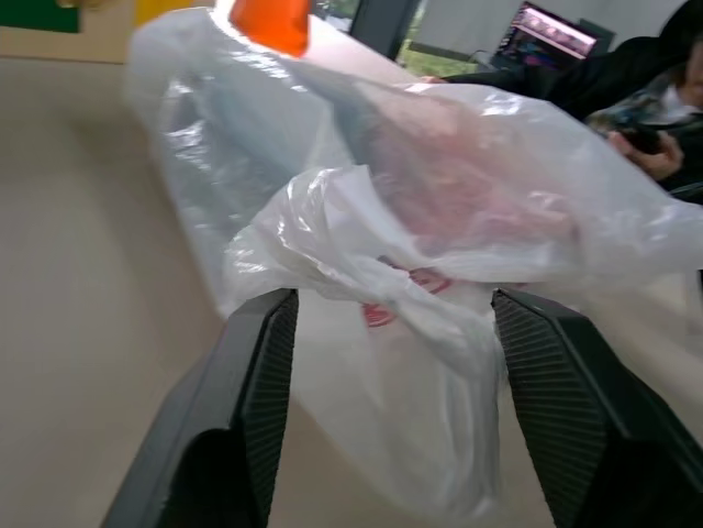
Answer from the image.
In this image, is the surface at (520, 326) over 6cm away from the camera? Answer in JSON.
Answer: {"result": true}
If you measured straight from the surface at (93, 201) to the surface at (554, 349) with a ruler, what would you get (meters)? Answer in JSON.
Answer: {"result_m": 0.189}
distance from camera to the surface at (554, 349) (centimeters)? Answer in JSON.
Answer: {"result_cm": 7.1}
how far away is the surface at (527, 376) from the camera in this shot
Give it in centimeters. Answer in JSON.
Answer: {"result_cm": 8.1}
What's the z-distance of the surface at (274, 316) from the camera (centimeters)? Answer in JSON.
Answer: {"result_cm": 7.7}
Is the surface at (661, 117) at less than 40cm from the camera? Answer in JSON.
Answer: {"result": false}
